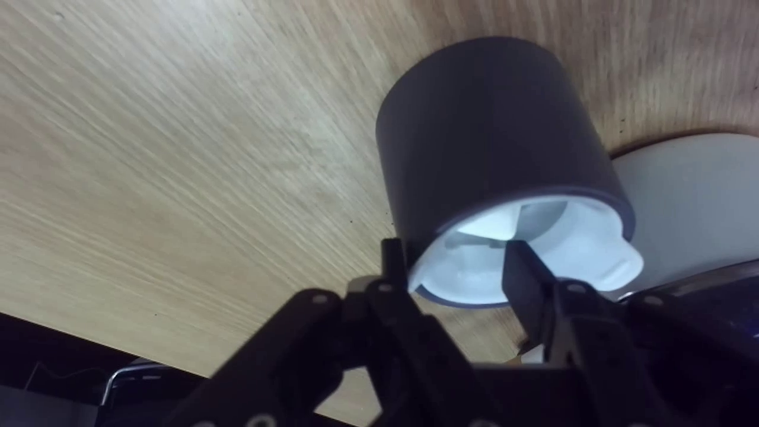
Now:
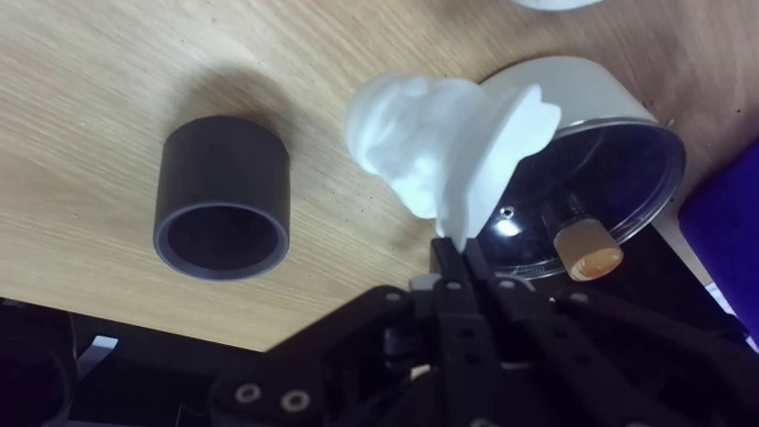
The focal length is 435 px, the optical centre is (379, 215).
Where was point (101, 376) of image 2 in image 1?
out of view
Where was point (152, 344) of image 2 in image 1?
hidden
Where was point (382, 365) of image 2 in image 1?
on the gripper
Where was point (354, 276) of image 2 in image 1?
hidden
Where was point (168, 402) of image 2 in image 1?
[21, 359]
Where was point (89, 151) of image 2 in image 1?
[53, 76]
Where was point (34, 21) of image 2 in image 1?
out of view
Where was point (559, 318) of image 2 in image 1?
on the gripper
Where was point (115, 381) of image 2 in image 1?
out of view
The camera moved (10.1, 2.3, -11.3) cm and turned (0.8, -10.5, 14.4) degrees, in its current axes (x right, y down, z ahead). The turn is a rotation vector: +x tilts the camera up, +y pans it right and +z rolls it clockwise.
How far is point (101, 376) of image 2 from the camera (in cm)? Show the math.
Same point in image 1: out of view, so can't triangulate
Depth by eye ≈ 215.9 cm
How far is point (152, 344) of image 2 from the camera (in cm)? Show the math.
Same point in image 1: hidden, so can't triangulate
Depth by eye ≈ 198.7 cm
